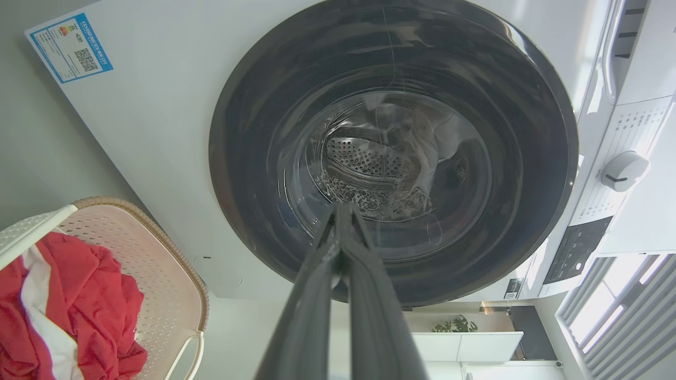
What is the true 3D distance from the surface at (415, 58) to the basket at (168, 274) in inches? Digits only.
19.0
What is the true 3D distance from the surface at (275, 119) to the surface at (518, 21) in inches? Digits only.
10.8
What is the true 3D distance from the surface at (234, 296) to the surface at (334, 14) in inches? Digits only.
24.2
What is the true 3D distance from the surface at (418, 299) to the surface at (265, 253) in inches? Digits only.
11.0
